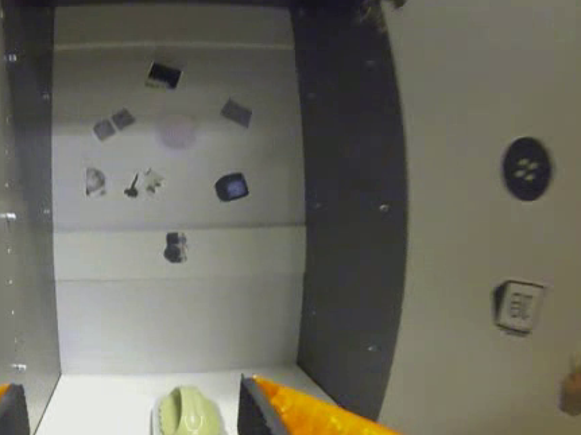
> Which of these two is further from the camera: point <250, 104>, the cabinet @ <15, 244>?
point <250, 104>
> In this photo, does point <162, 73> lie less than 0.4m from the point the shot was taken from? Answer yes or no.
no
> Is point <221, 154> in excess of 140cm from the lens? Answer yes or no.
no
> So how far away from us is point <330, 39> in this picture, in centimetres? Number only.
47.3
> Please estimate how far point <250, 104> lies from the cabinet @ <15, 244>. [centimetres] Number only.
37.8
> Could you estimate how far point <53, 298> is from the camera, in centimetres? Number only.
48.9
